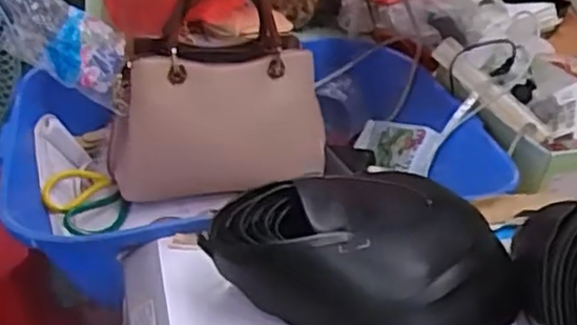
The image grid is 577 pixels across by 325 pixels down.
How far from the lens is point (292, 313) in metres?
0.642

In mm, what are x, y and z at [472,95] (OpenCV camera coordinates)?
(264, -96, 1043)

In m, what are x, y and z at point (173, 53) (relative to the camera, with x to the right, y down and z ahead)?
(-0.137, -0.130, 0.852)

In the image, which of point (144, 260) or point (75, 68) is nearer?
point (144, 260)

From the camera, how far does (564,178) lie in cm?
95.3

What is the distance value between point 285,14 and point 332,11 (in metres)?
0.098

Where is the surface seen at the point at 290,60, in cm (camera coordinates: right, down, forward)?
(0.2, -12.6, 89.2)

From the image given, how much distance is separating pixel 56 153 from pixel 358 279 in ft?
1.691

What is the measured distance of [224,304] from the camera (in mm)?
689

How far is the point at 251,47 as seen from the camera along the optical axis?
932 mm

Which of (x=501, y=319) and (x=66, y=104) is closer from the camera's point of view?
(x=501, y=319)

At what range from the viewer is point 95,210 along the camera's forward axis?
90.5 cm

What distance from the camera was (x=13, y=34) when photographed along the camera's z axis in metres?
1.004

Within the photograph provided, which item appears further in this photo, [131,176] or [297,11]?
[297,11]

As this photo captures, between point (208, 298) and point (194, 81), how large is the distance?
0.950ft

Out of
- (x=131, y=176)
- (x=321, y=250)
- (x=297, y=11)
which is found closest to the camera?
(x=321, y=250)

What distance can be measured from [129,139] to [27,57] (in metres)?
0.249

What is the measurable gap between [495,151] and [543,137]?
0.162m

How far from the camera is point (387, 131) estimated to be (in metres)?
1.122

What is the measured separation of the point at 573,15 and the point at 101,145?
1.019m

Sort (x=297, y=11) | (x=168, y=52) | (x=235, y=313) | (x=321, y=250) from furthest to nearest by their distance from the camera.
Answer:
1. (x=297, y=11)
2. (x=168, y=52)
3. (x=235, y=313)
4. (x=321, y=250)

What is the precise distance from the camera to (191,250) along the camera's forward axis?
726mm

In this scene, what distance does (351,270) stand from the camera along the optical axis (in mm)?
628
